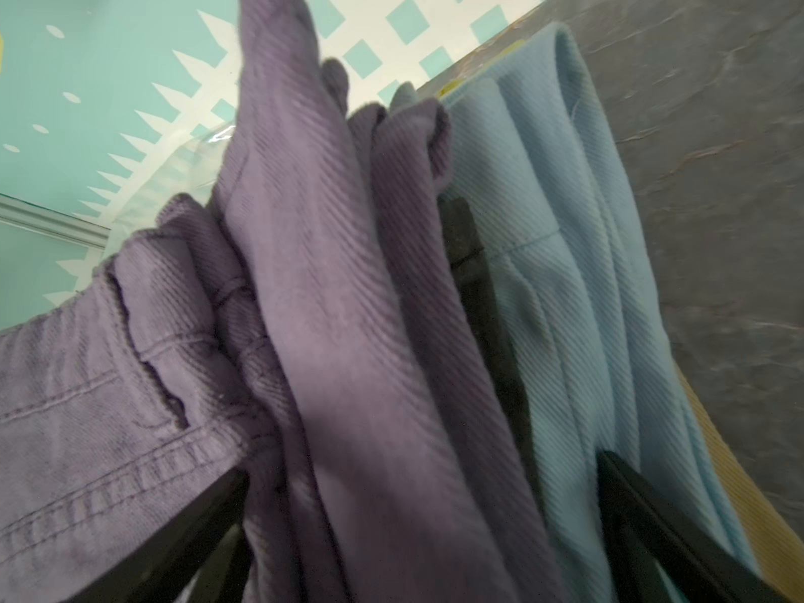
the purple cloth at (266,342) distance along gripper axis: 0.020 m
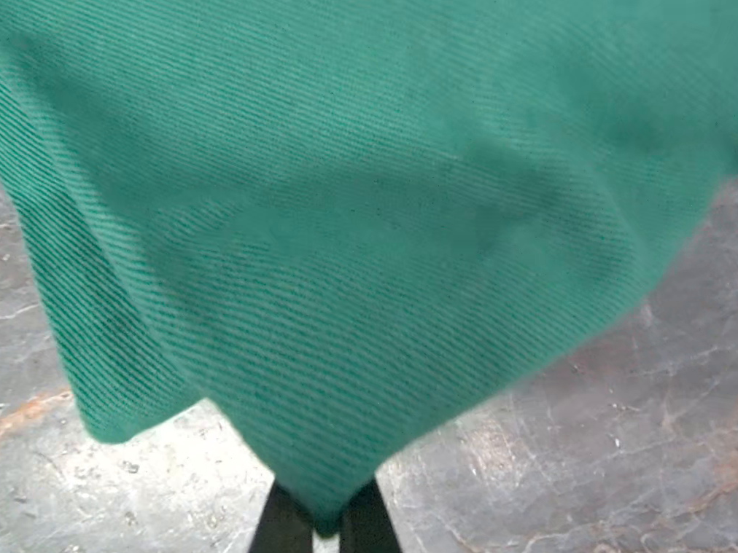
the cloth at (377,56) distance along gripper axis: 0.069 m
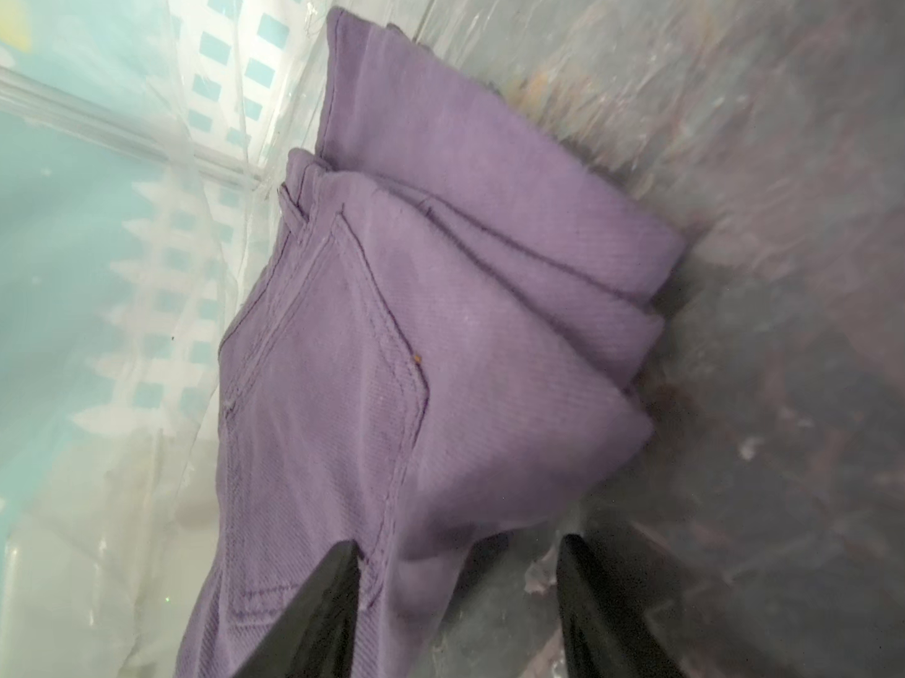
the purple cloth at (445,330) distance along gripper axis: 0.038 m
